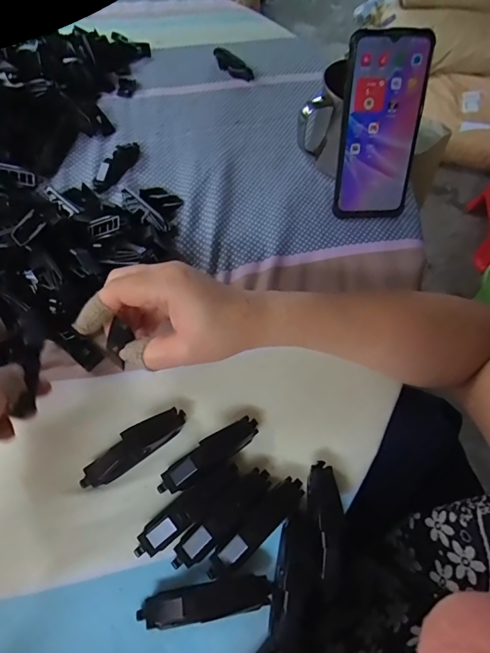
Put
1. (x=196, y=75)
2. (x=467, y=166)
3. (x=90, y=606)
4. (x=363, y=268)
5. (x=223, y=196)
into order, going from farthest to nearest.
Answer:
(x=467, y=166) > (x=196, y=75) > (x=223, y=196) > (x=363, y=268) > (x=90, y=606)

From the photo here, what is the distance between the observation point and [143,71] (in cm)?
57.2

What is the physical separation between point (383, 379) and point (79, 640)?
0.274 m

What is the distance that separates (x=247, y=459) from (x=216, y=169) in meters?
0.320

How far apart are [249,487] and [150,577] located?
0.272 ft

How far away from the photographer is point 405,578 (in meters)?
0.311

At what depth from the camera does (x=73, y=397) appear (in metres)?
0.300

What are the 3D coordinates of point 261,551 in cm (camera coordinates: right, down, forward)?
(1.1, 15.0, 27.0)

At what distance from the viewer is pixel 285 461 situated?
0.302m

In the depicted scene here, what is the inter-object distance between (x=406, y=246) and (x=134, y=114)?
14.56 inches

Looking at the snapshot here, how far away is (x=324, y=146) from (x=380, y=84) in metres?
0.092

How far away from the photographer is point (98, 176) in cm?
43.2

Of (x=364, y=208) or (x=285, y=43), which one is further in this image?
(x=285, y=43)

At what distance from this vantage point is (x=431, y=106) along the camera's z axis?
1760 millimetres

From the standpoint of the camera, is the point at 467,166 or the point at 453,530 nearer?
the point at 453,530

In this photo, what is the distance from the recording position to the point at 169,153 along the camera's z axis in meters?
0.473

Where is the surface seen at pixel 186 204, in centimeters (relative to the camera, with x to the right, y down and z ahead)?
(-6.2, -12.8, 42.6)

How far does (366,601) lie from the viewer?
0.330 meters

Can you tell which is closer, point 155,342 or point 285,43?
point 155,342

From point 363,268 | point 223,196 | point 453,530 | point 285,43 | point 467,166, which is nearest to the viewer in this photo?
point 453,530

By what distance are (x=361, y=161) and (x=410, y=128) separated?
54 millimetres

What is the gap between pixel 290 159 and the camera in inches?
19.21

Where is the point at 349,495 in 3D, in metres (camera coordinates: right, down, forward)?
(0.076, 0.123, 0.294)
